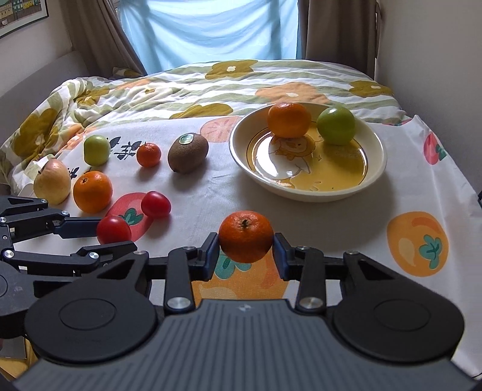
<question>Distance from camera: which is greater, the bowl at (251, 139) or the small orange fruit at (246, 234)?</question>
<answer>the bowl</answer>
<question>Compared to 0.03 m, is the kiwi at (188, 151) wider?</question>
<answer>yep</answer>
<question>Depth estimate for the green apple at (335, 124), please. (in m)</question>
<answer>approx. 0.268 m</answer>
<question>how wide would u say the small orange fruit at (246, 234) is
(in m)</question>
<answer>approx. 0.033 m</answer>
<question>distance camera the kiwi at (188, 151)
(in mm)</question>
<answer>approx. 273 mm</answer>
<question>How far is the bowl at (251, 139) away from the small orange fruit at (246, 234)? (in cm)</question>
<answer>approx. 20.7 cm</answer>
